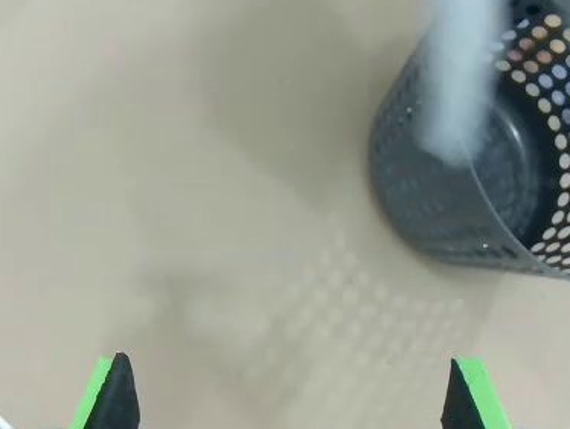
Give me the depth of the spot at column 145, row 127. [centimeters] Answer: 45.7 cm.
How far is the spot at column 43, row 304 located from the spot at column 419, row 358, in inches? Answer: Approximately 12.9 in.
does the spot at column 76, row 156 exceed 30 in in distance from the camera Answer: No
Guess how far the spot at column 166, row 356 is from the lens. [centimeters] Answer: Roughly 43.2 cm.
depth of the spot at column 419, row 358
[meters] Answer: Close to 0.475 m.
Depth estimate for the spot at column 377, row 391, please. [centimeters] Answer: I'd estimate 46.3 cm.
